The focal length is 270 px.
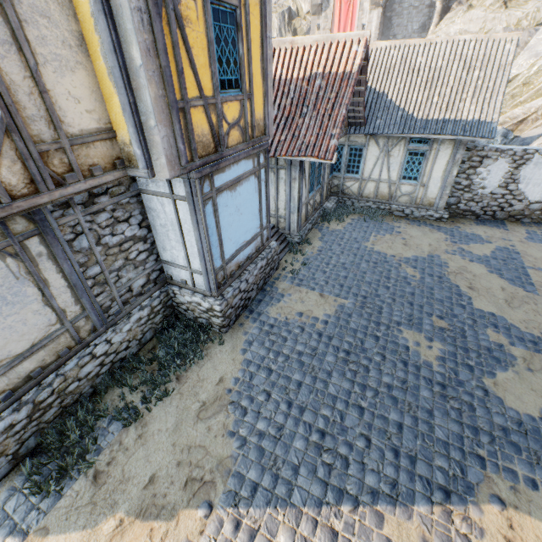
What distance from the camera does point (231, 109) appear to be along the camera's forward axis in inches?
220

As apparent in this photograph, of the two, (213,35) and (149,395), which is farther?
(149,395)

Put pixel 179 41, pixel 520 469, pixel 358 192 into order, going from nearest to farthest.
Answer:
pixel 179 41, pixel 520 469, pixel 358 192

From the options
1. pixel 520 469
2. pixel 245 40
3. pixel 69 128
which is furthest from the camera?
pixel 245 40

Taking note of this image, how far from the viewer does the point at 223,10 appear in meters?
4.75

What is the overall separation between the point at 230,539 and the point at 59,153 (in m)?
5.99

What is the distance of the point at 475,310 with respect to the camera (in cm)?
750

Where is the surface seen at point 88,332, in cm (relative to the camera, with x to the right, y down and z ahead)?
(-371, 125, 550)

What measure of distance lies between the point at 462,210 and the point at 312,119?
8292 mm

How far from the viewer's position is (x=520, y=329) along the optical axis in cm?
690

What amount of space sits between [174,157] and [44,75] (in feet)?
5.83

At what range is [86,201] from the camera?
16.0ft

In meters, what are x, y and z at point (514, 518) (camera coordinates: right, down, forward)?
(3.59, 3.65, 3.99)

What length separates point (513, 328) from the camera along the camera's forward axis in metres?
6.95

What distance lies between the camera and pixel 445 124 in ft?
33.4

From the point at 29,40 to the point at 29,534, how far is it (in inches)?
264

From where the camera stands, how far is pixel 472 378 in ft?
19.1

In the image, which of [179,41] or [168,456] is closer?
[179,41]

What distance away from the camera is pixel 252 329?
7.11 m

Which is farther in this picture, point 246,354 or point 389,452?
point 246,354

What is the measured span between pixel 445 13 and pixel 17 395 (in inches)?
2001

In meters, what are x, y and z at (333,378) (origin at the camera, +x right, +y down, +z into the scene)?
(1.35, 2.35, 5.89)

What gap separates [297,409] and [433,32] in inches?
1856
